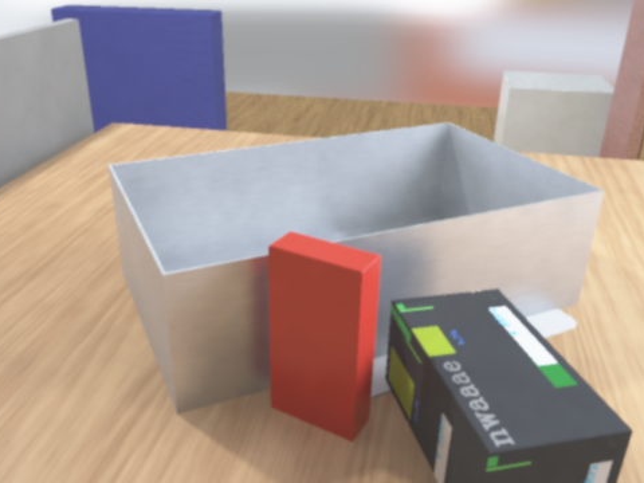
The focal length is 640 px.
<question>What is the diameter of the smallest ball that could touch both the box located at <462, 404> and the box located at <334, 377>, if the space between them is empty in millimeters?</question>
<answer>24mm.</answer>
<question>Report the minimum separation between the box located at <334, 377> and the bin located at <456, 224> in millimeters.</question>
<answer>5mm.</answer>
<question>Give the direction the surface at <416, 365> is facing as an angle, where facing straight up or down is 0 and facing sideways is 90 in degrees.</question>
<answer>90°.</answer>
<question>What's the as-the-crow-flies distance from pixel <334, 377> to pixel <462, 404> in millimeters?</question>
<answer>89mm.</answer>
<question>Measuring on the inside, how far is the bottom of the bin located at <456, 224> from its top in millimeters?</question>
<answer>109mm.</answer>
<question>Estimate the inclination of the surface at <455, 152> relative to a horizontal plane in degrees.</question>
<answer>90°.</answer>
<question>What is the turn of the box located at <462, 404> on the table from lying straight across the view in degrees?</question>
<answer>76°.</answer>
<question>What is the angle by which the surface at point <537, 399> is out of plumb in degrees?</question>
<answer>90°.</answer>
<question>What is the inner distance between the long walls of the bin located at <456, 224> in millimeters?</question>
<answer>215mm.</answer>
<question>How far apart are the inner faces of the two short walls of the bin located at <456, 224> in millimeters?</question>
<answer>363mm.</answer>
